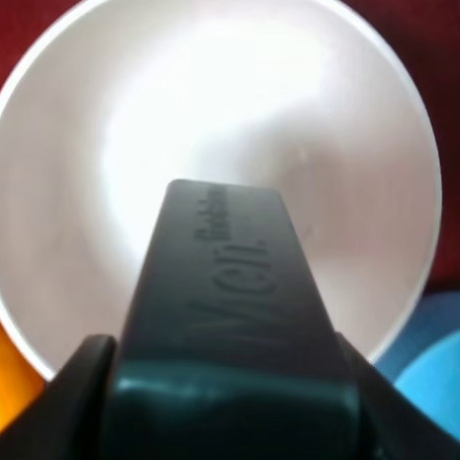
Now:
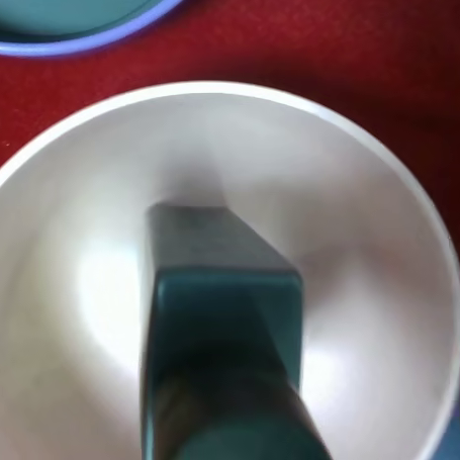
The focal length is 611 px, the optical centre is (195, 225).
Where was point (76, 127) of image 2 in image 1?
out of view
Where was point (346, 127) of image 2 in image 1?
[360, 27]
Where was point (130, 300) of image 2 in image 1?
[141, 181]
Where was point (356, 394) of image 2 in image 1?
[331, 283]
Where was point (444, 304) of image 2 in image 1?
[421, 198]
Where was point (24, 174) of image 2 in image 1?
[70, 33]
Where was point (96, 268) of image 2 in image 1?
[114, 147]
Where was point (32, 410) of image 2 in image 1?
[49, 255]
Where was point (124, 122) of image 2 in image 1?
[162, 4]
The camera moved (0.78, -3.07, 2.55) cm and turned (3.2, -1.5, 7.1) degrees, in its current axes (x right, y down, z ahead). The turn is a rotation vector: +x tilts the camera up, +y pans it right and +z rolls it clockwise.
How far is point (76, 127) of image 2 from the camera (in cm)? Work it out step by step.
In image 1: out of view, so can't triangulate
Depth ~ 17.3 cm
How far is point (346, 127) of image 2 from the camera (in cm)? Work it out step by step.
In image 1: (360, 27)
Lens distortion: small
Without the rotation = (360, 27) rotated by (-3.2, 1.5, -7.1) degrees = (351, 43)
Disparity in y = 43 - 127 = -84 px
Pixels from centre = 43 - 225 = -182 px
Depth = (focal length * move down - pixels from centre * move ahead) / disparity = (611 * (-3.07) - (-182) * 2.55) / (-84) = (-1875.77 - (-464.1)) / (-84) = -1411.67 / (-84) = 16.8 cm
